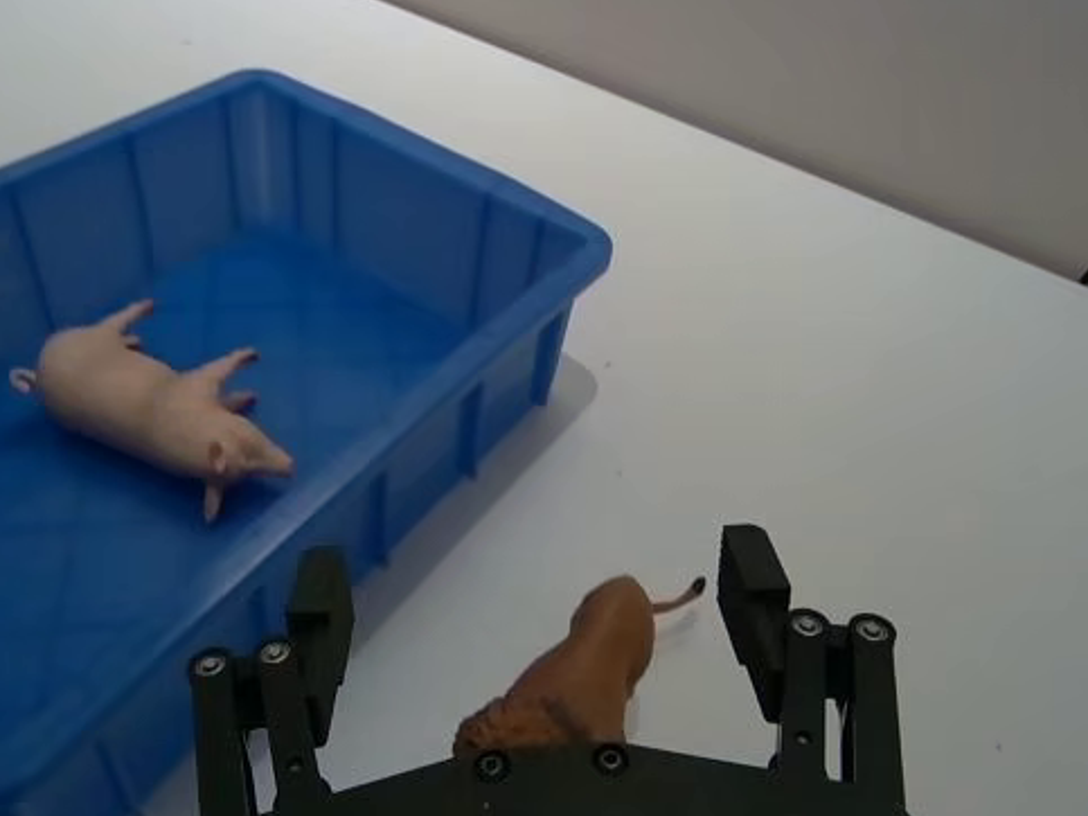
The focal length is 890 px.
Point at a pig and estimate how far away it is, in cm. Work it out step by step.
Position in the image: (116, 395)
Endpoints: (69, 328), (289, 474)
Size in the image = √((289 − 69)² + (474 − 328)²) = 264 px
Real size ≈ 8.9 cm
Depth = focal length × real size ÷ size in the image = 890 × 8.9 ÷ 264 = 30.0 cm
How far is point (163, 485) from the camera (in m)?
0.285
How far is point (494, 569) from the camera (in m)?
0.284
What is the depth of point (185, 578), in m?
0.262
